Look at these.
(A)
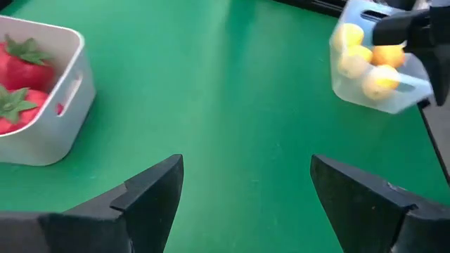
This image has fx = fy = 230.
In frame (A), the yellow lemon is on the right.
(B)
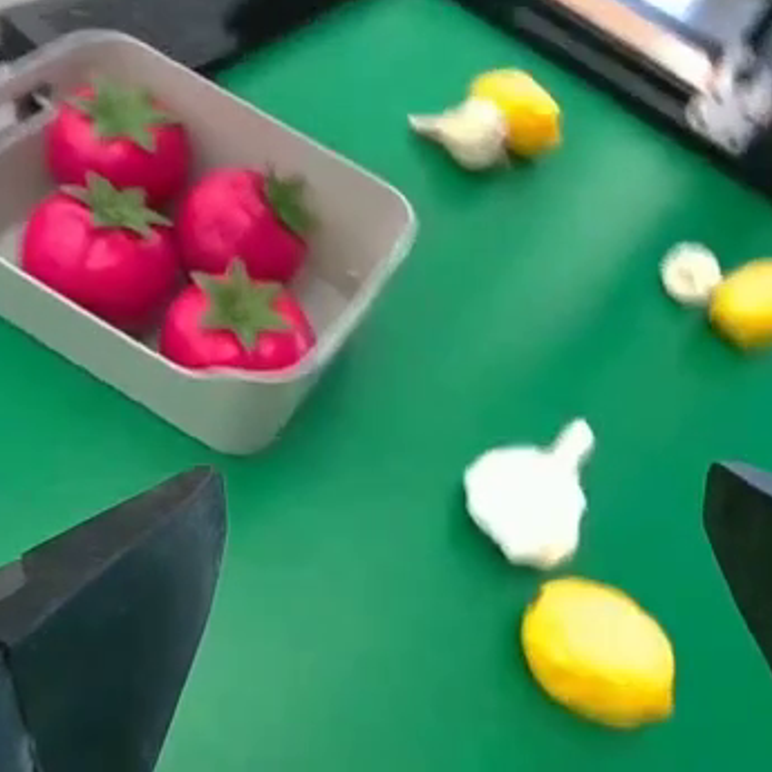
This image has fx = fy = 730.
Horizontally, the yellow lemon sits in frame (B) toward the right.
